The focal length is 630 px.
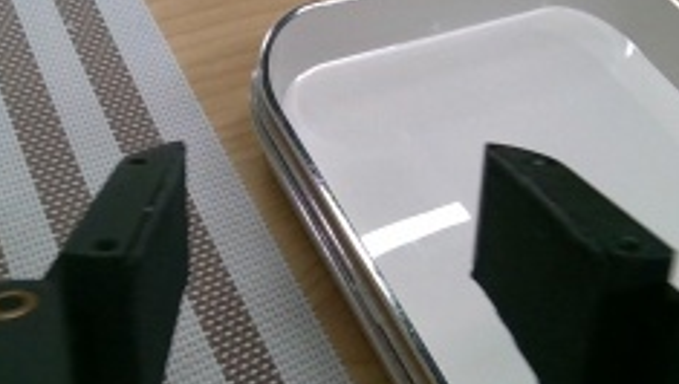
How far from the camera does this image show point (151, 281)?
0.08 metres

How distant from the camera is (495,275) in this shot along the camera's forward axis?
0.324ft

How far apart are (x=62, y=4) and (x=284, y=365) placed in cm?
12.2

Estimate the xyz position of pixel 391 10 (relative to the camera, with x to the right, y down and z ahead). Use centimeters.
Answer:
(1.5, -5.3, 18.3)

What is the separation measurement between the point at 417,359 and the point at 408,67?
102 millimetres

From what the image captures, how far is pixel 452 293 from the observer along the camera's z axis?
163 millimetres

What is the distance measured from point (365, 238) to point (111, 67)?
0.09 meters

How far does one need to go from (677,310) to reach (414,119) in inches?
4.79

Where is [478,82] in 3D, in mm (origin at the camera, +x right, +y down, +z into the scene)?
(44, -35, 203)

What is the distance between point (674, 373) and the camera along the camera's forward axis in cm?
7.2

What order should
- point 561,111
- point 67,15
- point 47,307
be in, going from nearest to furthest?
point 47,307 → point 67,15 → point 561,111

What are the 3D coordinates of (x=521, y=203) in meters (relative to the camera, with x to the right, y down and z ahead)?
(0.025, 0.001, 0.091)

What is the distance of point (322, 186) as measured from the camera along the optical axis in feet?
0.46

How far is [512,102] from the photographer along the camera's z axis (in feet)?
0.67

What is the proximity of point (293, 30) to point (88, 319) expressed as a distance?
0.362 ft

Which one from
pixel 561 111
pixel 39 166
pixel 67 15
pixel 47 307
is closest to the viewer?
pixel 47 307

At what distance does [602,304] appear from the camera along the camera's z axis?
7.4 centimetres

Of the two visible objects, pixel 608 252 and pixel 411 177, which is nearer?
pixel 608 252

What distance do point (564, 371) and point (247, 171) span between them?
10.3 cm

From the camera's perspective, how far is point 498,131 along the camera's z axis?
197 millimetres

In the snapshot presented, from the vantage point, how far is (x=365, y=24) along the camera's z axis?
0.18 m

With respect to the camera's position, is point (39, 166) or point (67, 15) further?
point (67, 15)

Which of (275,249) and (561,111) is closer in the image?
(275,249)
